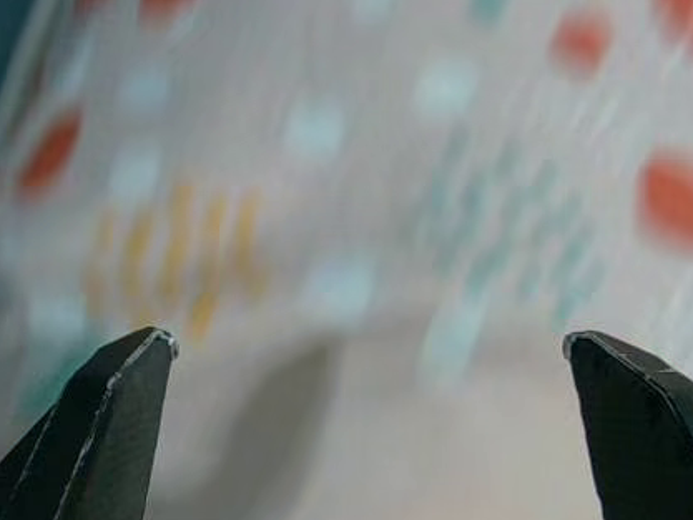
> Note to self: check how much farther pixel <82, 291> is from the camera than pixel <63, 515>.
about 123 mm
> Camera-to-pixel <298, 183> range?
about 194 mm
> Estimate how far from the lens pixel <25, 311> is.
about 193 mm
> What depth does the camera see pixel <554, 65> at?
about 219 mm
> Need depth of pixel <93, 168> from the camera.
about 201 mm
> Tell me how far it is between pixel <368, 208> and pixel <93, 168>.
about 83 mm
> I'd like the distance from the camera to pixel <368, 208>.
about 195 mm
